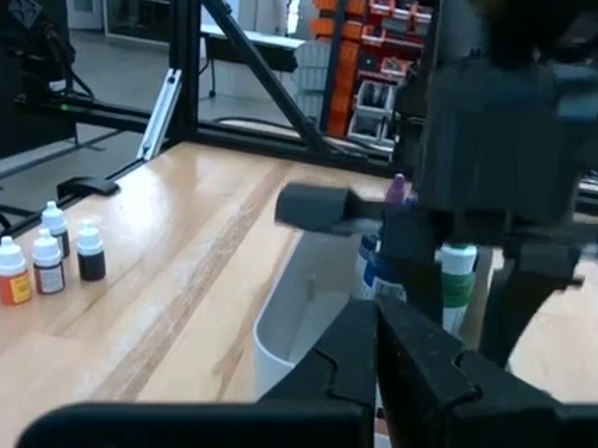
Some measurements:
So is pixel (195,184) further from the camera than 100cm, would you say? no
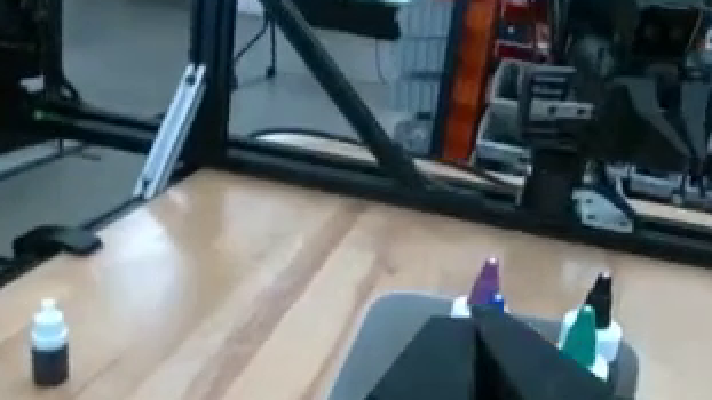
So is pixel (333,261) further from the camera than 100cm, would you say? no
